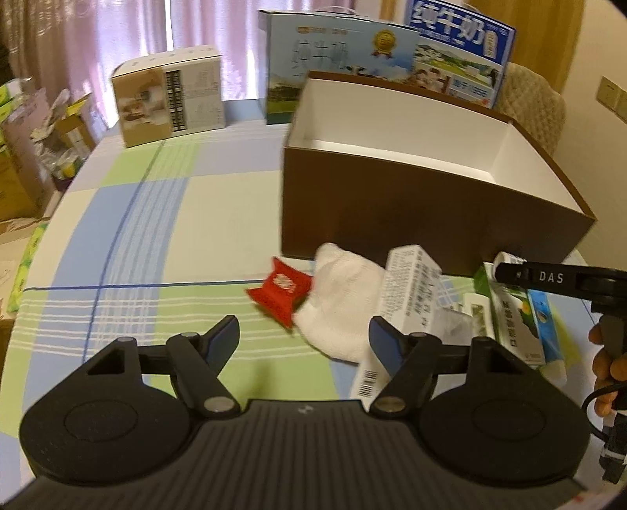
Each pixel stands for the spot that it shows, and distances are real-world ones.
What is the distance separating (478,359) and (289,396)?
15.4 cm

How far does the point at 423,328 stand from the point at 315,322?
80mm

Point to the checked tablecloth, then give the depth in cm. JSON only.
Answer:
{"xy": [157, 235], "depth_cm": 28.6}

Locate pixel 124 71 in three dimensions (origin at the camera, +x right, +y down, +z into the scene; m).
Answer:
(-0.277, -0.272, 0.322)

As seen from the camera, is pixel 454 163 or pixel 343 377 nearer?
pixel 343 377

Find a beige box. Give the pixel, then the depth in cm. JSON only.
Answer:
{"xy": [169, 98], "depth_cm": 37.5}

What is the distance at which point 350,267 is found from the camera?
8.18 inches

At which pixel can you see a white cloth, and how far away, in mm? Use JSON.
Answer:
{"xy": [341, 302], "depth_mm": 210}

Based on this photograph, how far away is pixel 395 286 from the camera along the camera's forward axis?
193mm

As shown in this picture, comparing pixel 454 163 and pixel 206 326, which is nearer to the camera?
pixel 206 326

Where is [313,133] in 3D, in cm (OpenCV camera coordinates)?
(1.2, -17.9, 42.6)

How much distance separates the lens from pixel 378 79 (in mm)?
353

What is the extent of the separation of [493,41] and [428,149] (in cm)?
29.3

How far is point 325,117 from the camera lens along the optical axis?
404mm

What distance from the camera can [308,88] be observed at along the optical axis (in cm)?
36.8

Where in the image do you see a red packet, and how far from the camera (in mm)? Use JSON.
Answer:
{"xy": [280, 294], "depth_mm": 226}

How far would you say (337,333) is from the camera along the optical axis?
209 millimetres

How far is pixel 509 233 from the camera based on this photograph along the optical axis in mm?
226

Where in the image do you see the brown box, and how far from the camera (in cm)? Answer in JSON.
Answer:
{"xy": [412, 196], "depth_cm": 21.1}

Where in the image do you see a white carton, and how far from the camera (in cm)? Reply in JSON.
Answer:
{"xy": [408, 290], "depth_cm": 18.4}

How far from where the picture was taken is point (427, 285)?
0.639 ft

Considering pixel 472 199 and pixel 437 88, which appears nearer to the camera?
pixel 472 199

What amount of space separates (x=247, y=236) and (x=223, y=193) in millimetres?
81
